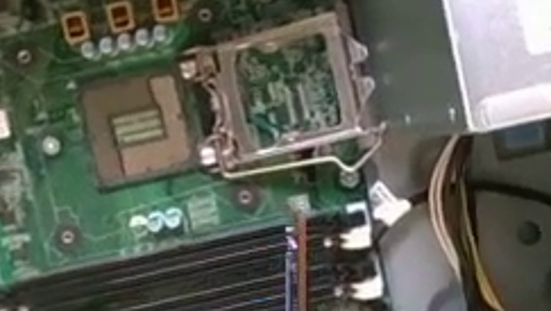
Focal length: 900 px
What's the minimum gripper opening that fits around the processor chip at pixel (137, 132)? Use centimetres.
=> 4.1 cm
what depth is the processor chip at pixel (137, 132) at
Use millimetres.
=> 364 mm
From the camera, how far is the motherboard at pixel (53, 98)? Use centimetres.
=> 36.4 cm
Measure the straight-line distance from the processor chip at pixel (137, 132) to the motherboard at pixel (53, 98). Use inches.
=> 1.5 in
